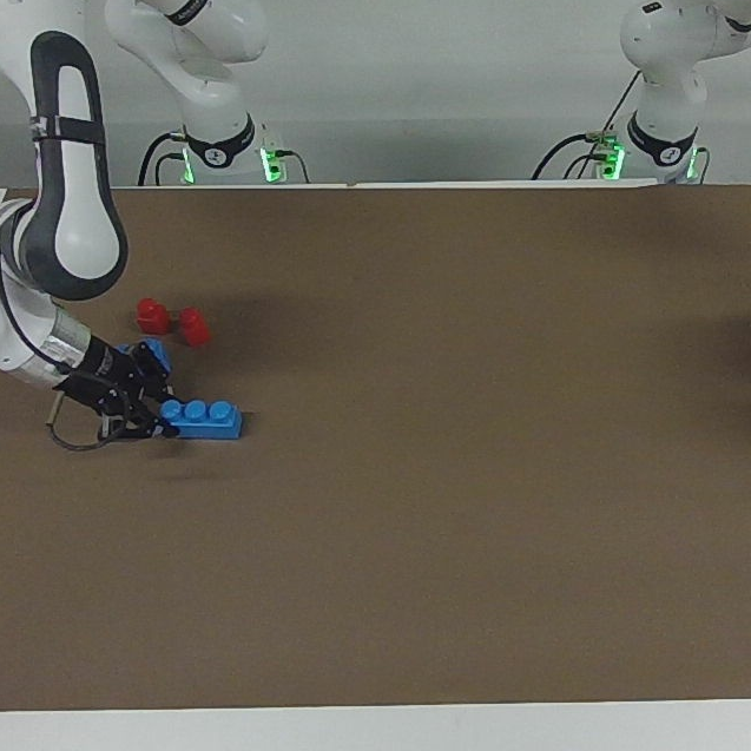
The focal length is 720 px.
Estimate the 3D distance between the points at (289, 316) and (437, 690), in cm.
55.4
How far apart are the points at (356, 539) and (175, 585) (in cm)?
21.7
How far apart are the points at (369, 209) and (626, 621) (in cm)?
73.7
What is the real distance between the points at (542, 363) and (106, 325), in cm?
64.1
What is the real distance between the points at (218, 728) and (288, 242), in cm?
69.0
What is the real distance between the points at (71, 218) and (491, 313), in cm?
59.0
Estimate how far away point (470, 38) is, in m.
1.714
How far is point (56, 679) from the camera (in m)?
0.792
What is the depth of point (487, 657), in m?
0.811
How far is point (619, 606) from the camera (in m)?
0.848
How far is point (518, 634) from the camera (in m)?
0.828
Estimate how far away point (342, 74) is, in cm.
178.0
